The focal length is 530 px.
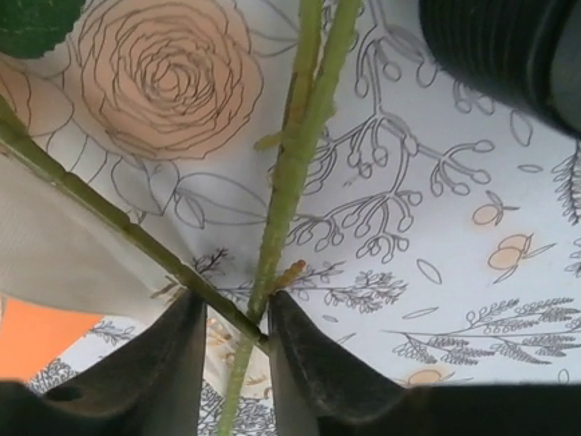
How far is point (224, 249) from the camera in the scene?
13.8 centimetres

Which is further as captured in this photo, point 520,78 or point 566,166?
point 566,166

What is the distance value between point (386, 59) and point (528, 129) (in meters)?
0.041

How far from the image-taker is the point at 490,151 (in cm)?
13.0

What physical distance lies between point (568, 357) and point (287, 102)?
0.495 ft

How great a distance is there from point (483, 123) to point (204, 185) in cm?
6.6

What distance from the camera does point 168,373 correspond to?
0.270ft

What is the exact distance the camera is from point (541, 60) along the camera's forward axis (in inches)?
3.38

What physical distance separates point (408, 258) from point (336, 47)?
0.068 meters

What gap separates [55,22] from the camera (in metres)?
0.088

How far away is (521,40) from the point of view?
0.284ft

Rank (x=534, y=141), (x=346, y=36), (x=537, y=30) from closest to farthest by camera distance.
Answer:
(x=537, y=30), (x=346, y=36), (x=534, y=141)

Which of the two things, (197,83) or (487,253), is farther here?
(487,253)

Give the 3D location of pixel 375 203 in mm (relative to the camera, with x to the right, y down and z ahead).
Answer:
(21, -3, 135)

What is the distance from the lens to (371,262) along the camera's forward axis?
0.149 metres

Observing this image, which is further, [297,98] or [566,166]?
[566,166]

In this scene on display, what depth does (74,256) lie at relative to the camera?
0.122m

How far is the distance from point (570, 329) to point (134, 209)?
0.151 m

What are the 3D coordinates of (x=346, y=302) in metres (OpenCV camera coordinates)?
(0.016, 0.025, 0.159)

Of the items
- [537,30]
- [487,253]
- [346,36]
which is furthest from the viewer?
[487,253]

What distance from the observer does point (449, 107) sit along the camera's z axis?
12.0cm

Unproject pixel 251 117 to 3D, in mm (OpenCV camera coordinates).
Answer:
(-9, -22, 114)

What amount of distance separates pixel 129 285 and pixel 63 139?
0.144 ft
